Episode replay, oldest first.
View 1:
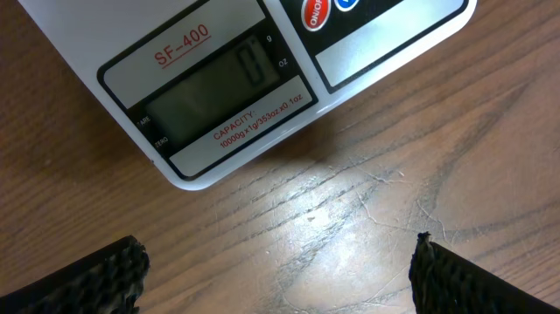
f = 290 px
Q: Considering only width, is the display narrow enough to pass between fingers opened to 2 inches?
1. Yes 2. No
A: 1. Yes
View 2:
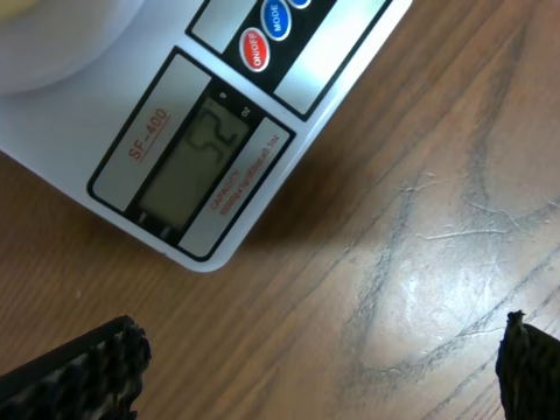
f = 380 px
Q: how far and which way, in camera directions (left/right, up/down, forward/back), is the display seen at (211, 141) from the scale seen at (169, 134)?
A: right by 0.6 inches, then down by 0.1 inches, then forward by 0.1 inches
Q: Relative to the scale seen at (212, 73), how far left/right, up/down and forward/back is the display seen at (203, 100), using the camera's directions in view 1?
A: left by 0.2 inches, then down by 0.4 inches, then forward by 0.1 inches
